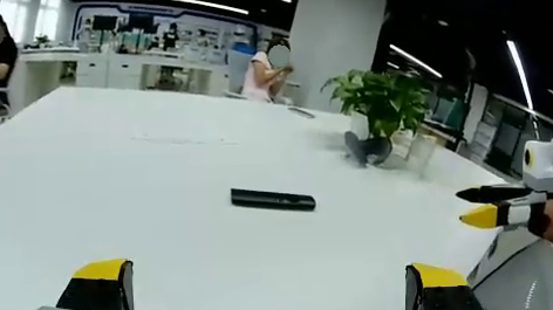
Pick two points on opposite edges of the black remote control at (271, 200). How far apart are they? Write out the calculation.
True size ≈ 15.2 cm
Opposite edges: (230, 197), (316, 204)
Size in pixels = √((316 − 230)² + (204 − 197)²) = 86 px
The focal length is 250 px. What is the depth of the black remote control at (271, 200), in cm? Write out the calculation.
Depth = focal length × true size / size in pixels = 250 × 15.2 / 86 = 44.2 cm
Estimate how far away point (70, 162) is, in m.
0.360
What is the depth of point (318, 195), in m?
0.487
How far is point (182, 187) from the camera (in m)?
0.406
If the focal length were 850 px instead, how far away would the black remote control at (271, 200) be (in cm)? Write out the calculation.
Depth = focal length × true size / size in pixels = 850 × 15.2 / 86 = 150.2 cm
